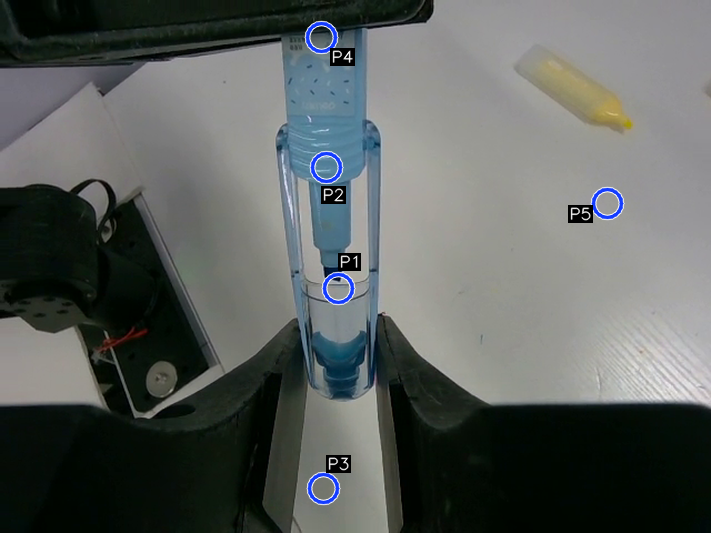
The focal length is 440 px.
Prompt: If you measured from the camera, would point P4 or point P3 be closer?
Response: Point P4.

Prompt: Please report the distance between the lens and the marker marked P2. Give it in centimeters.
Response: 10.8 cm.

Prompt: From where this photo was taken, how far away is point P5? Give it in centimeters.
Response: 30.9 cm.

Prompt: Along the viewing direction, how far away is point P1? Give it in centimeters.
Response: 12.3 cm.

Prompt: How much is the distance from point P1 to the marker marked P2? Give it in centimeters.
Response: 3.4 cm.

